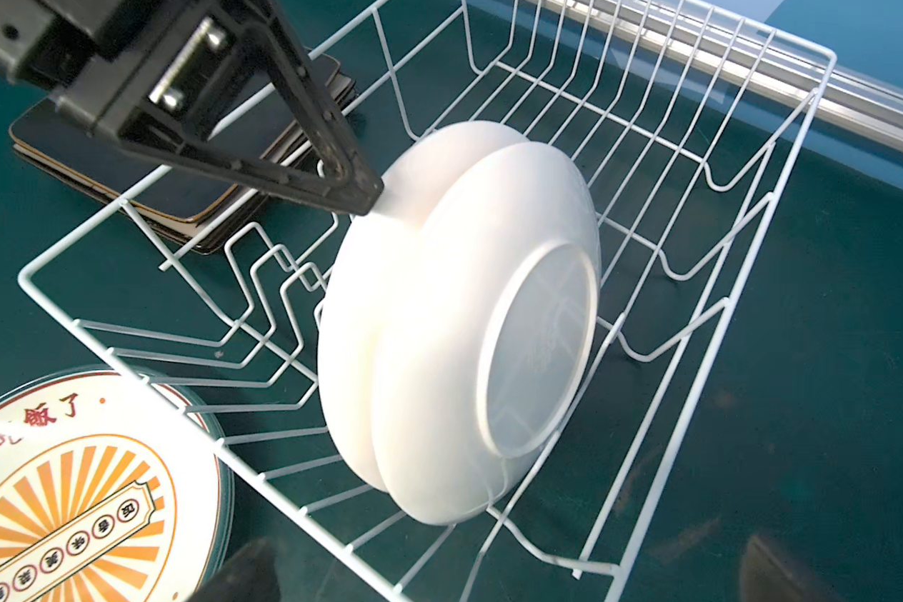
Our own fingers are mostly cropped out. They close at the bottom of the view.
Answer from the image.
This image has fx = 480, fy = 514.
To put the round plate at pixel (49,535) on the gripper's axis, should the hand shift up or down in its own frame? down
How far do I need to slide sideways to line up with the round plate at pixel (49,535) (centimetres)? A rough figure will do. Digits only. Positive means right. -28
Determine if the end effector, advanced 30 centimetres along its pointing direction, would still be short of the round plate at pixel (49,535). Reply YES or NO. NO
